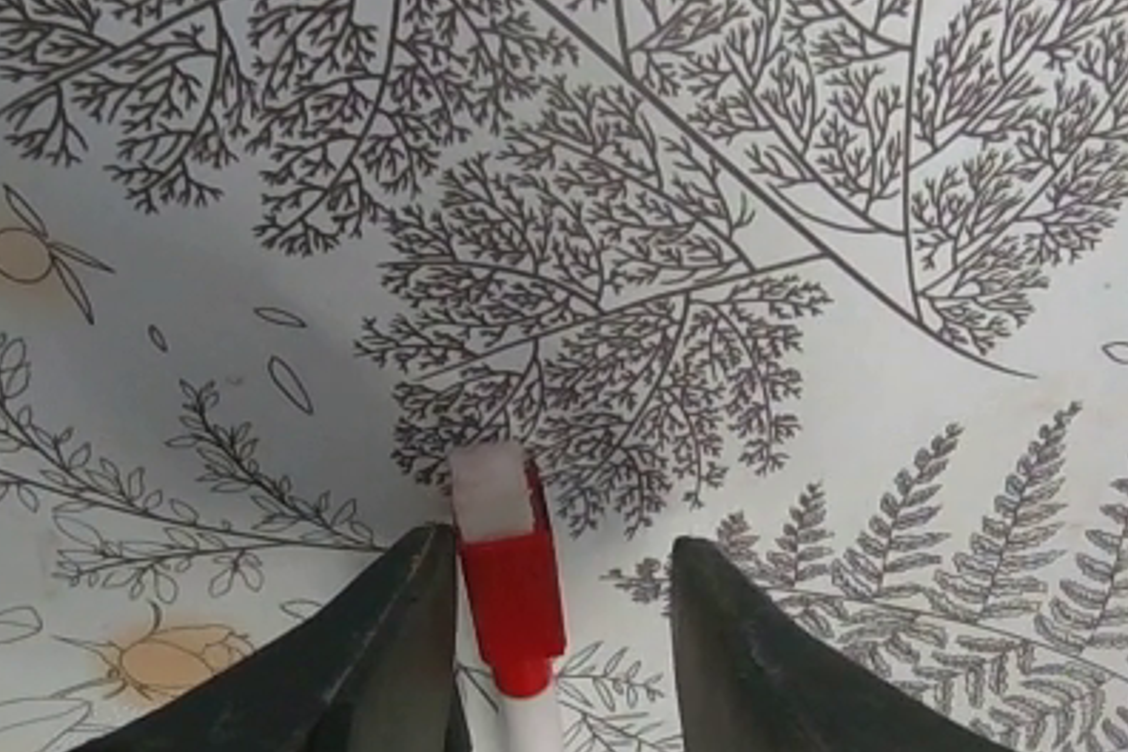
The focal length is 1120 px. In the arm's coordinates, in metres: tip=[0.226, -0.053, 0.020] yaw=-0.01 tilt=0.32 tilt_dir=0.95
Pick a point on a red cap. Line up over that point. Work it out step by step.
Red cap: at (514, 573)
Where the gripper would land: (560, 561)
Error right in the picture ≈ -0.007 m
Error up in the picture ≈ 0.002 m
Picture right, in the arm's axes = (cos(yaw), sin(yaw)) = (cos(-0.01), sin(-0.01)) = (1.000, -0.010)
Picture up, in the arm's axes = (-sin(yaw), cos(yaw)) = (0.010, 1.000)
Move = error right · picture right + error up · picture up = -0.007 · (1.000, -0.010) + 0.002 · (0.010, 1.000) = (-0.007, 0.002) m
Goal = tip + move = (0.226, -0.053) + (-0.007, 0.002) = (0.219, -0.051) m
Length of the move = √((-0.007)² + 0.002²) = 0.007 m
Lined up before moving (within 0.02 m)? 0.007 < 0.02, so yes
